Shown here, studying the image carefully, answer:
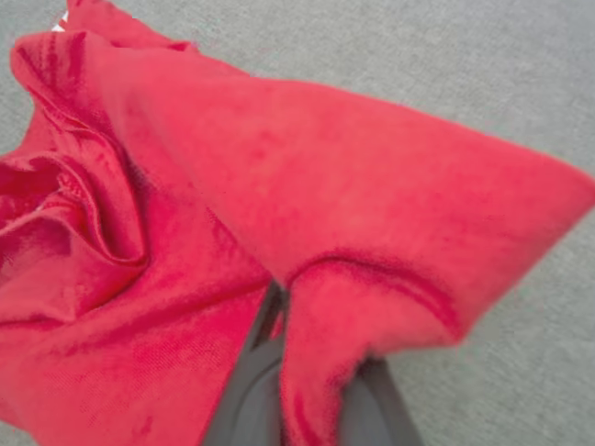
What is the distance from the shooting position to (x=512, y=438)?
5.99 inches

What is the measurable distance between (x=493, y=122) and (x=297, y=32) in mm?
111

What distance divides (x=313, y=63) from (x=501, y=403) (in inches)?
6.99

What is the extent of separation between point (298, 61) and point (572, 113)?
0.137 meters

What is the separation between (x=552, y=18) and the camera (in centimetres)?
25.2

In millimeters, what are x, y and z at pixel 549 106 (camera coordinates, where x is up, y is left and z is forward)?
(57, -122, 218)

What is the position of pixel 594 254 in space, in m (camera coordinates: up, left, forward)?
(-0.013, -0.123, 0.182)

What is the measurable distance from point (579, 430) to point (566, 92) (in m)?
0.161

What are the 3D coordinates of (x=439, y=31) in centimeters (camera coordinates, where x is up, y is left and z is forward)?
(10.2, -7.5, 24.3)

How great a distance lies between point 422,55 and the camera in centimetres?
23.4

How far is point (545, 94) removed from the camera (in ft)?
0.728

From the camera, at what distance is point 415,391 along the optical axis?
16.0 centimetres

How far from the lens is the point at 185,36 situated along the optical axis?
24.4 cm

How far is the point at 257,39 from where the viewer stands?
9.48 inches

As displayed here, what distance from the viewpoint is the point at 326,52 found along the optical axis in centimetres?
23.6

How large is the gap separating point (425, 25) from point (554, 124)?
0.086 meters

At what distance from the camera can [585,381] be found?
0.160 meters
